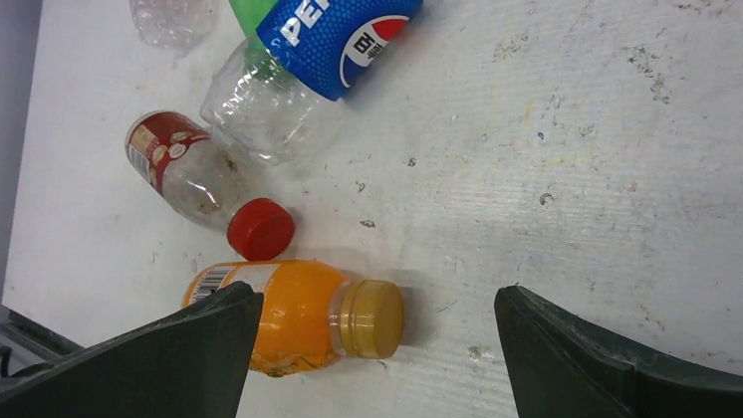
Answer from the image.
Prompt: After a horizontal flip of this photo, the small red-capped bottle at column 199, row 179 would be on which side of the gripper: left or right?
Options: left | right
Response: right

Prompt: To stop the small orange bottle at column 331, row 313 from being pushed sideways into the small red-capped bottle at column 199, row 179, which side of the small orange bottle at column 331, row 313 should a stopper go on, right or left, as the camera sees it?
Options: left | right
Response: left

